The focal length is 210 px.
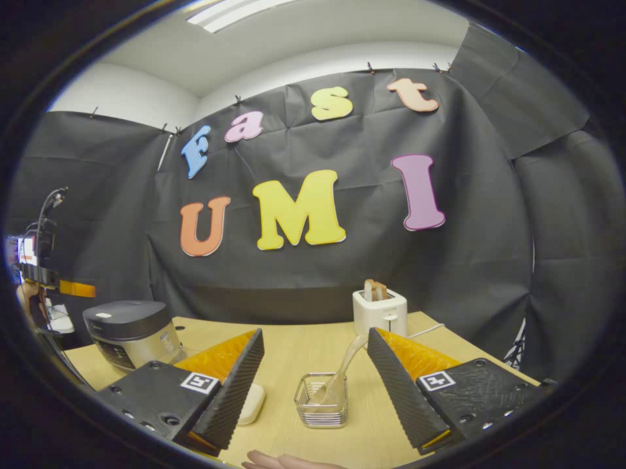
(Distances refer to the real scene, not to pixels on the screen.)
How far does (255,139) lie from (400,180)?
68.3 centimetres

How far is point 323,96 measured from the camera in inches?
32.49

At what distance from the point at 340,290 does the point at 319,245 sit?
0.197 m

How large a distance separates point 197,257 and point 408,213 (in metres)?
0.918

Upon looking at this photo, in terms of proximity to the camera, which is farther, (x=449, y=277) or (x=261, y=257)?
(x=261, y=257)

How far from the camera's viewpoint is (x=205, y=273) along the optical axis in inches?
33.98

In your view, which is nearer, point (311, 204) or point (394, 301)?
point (394, 301)

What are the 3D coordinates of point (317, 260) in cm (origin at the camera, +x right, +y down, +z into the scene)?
(1.6, 10.3, 76.1)

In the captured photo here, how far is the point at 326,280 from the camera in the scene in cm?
74.4

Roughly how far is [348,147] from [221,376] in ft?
2.850

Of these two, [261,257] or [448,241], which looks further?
[261,257]

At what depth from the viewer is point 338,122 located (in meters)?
0.797

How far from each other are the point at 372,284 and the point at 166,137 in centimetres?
168.4

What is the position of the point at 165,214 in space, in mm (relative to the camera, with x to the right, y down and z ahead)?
(-838, -153, 1014)

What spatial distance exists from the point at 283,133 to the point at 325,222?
51.7 centimetres

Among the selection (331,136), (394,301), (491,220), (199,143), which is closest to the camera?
(394,301)

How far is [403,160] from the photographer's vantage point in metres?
0.703

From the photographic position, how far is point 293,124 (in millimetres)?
862

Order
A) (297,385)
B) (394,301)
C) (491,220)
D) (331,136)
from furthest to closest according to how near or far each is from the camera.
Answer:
(331,136), (491,220), (394,301), (297,385)

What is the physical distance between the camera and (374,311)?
467 millimetres

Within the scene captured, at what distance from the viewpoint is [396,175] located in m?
0.710

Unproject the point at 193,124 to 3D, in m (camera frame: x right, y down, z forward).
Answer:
(-0.780, -0.860, 1.089)

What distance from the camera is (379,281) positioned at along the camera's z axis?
71.1 centimetres
